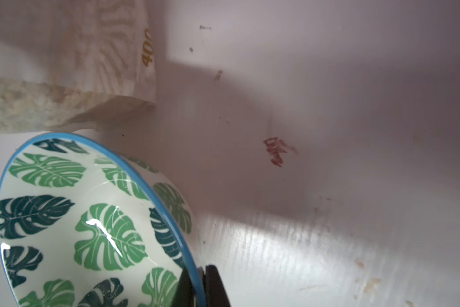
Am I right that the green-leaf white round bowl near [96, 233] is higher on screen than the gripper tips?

Yes.

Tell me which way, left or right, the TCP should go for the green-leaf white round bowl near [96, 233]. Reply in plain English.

The side of the gripper that the green-leaf white round bowl near [96, 233] is on is the left.

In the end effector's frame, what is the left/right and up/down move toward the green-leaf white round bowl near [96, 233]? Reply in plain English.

Aligning the claw with the green-leaf white round bowl near [96, 233] in the tool frame takes 6.6 centimetres to the left and 2.0 centimetres down.

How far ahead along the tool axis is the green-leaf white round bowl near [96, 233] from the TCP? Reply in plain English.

Depth-wise, along the approach, the green-leaf white round bowl near [96, 233] lies in front of the fingers by 4.4 centimetres.

